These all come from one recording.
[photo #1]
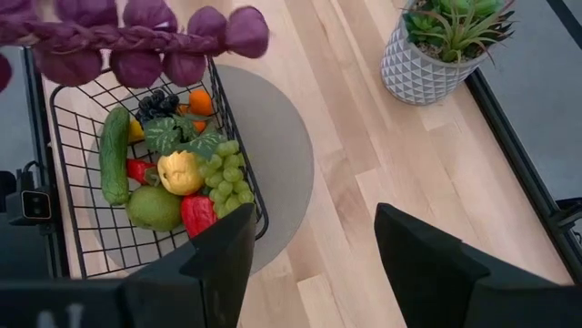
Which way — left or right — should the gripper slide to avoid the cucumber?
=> right
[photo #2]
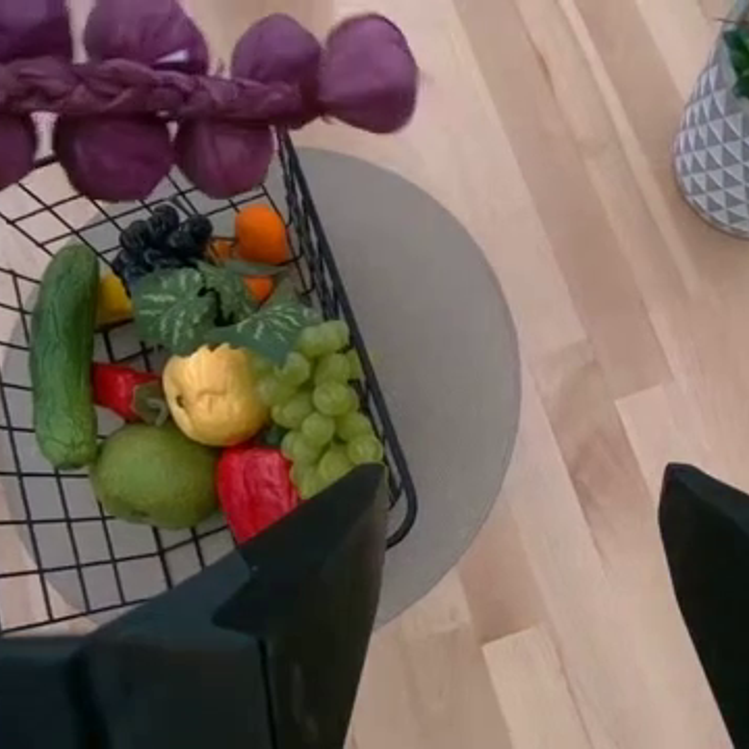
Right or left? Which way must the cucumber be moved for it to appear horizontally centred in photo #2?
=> right
